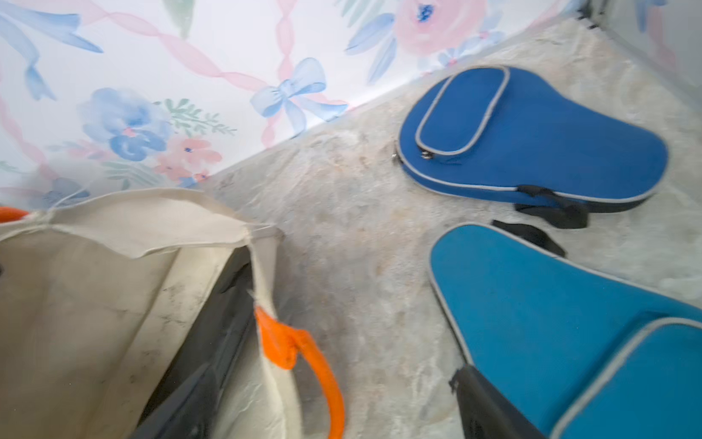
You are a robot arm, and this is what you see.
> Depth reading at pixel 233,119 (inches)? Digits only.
19.8
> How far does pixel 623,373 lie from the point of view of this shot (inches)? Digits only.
10.2
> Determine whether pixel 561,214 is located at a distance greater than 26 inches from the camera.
no
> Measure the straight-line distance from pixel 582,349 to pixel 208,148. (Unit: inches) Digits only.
23.8
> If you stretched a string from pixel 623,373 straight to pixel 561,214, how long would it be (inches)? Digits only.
6.0
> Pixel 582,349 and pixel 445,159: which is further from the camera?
pixel 445,159
